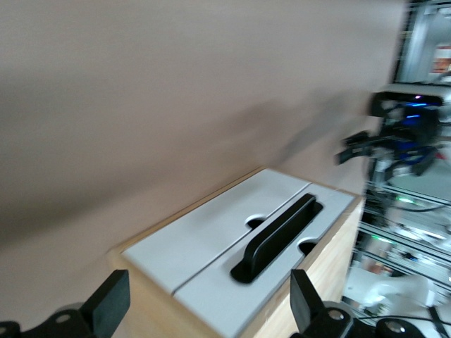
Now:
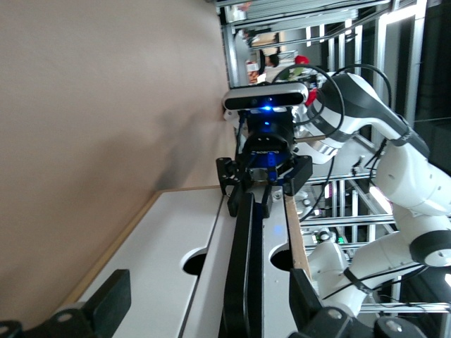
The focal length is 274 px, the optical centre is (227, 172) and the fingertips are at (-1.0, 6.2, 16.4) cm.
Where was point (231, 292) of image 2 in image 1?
[253, 243]
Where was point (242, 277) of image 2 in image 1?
[264, 238]
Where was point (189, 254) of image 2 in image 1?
[255, 216]
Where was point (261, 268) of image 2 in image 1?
[288, 244]
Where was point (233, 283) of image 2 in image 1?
[259, 238]
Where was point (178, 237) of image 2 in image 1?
[255, 203]
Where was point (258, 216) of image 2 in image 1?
[312, 212]
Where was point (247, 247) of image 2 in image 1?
[282, 225]
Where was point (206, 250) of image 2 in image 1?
[266, 219]
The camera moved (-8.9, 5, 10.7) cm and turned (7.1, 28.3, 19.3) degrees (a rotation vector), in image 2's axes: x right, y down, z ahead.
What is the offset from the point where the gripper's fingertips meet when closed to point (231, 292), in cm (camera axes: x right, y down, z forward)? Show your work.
In image 1: (253, 243)
Lens distortion: small
Without the rotation = (253, 243) rotated by (-7.1, -28.3, -19.3) degrees = (144, 296)
Parallax in x = 144 − 231 = -87 px
Pixels from centre = 144 − 227 = -83 px
Depth = (focal length × move right − pixels from centre × move ahead) / parallax = (274 × (-8.9) − (-83) × 10.7) / (-87) = (-2438.6 − (-888.1)) / (-87) = -1550.5 / (-87) = 17.8 cm
Right of the camera = (x − centre x) × depth / focal length = (231 − 227) × 17.8 / 274 = 0.3 cm
Down from the camera = (y − centre y) × depth / focal length = (292 − 172) × 17.8 / 274 = 7.8 cm
Offset = (right, down, depth) − fingertips = (0.3, 7.8, 17.8) − (-1.0, 6.2, 16.4) = (1.3, 1.6, 1.4) cm
Would the fingertips close on that exact spot? no
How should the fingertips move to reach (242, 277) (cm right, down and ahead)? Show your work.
In image 1: (264, 238)
Lens distortion: small
Without the rotation = (264, 238) rotated by (-7.1, -28.3, -19.3) degrees = (154, 285)
Parallax in x = 154 − 242 = -88 px
Pixels from centre = 154 − 227 = -73 px
Depth = (focal length × move right − pixels from centre × move ahead) / parallax = (274 × (-8.9) − (-73) × 10.7) / (-88) = (-2438.6 − (-781.1)) / (-88) = -1657.5 / (-88) = 18.8 cm
Right of the camera = (x − centre x) × depth / focal length = (242 − 227) × 18.8 / 274 = 1.0 cm
Down from the camera = (y − centre y) × depth / focal length = (277 − 172) × 18.8 / 274 = 7.2 cm
Offset = (right, down, depth) − fingertips = (1.0, 7.2, 18.8) − (-1.0, 6.2, 16.4) = (2.0, 1.0, 2.4) cm
Would the fingertips close on that exact spot? no
